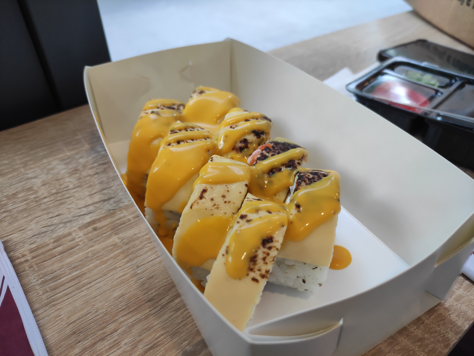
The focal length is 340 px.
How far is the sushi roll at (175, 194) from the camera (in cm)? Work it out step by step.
Edges: (205, 129), (159, 238)
Actual size ~ 6.3 cm
Apparent size = sqrt((205 - 159)**2 + (238 - 129)**2) = 118 px
Depth = focal length * actual size / apparent size = 340 * 6.3 / 118 = 18.2 cm
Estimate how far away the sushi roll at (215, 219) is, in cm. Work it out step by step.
Edges: (232, 159), (183, 268)
Actual size ~ 5.7 cm
Apparent size = sqrt((232 - 183)**2 + (268 - 159)**2) = 120 px
Depth = focal length * actual size / apparent size = 340 * 5.7 / 120 = 16.1 cm
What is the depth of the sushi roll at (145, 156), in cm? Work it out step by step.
Edges: (183, 102), (141, 211)
Actual size ~ 6.8 cm
Apparent size = sqrt((183 - 141)**2 + (211 - 102)**2) = 117 px
Depth = focal length * actual size / apparent size = 340 * 6.8 / 117 = 19.8 cm
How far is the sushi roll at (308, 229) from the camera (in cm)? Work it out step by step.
Edges: (325, 169), (298, 290)
Actual size ~ 5.8 cm
Apparent size = sqrt((325 - 298)**2 + (290 - 169)**2) = 124 px
Depth = focal length * actual size / apparent size = 340 * 5.8 / 124 = 15.9 cm
